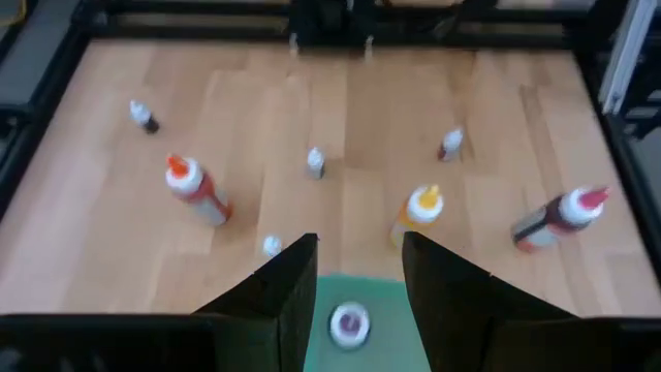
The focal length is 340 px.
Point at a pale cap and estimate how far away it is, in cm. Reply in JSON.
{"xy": [349, 324], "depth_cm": 30.5}
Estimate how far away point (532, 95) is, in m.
0.46
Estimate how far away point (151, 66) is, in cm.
48.7
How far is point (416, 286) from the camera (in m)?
0.09
